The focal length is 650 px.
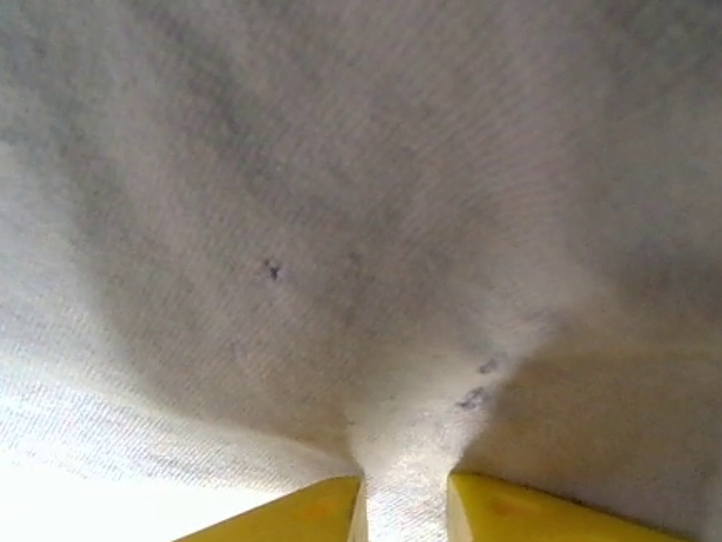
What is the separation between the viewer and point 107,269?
0.236 ft

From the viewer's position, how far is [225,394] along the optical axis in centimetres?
7.9

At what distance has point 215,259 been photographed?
67mm

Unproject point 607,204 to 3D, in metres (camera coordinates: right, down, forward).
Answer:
(0.021, -0.006, 0.055)

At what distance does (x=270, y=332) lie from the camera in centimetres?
7.2

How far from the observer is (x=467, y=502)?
79mm

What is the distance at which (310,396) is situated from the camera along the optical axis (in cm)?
7.8

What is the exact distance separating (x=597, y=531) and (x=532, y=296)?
29 mm

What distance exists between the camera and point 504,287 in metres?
0.063

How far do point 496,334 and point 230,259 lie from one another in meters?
0.028

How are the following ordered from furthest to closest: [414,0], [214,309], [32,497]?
[32,497] → [214,309] → [414,0]

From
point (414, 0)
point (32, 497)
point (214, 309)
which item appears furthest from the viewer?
point (32, 497)

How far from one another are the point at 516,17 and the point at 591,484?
58mm

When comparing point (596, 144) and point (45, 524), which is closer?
point (596, 144)

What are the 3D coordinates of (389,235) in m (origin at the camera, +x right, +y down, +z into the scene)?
(0.003, -0.003, 0.062)

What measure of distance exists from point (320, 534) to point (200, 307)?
0.028 metres

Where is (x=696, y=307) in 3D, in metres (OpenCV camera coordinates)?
(0.032, 0.003, 0.059)

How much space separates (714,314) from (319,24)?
4.4 cm

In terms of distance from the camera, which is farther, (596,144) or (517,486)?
(517,486)

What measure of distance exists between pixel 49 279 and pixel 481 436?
5.3 centimetres

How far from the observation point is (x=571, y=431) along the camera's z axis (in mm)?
76

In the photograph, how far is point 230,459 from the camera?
0.089m

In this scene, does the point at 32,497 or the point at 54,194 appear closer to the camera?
the point at 54,194
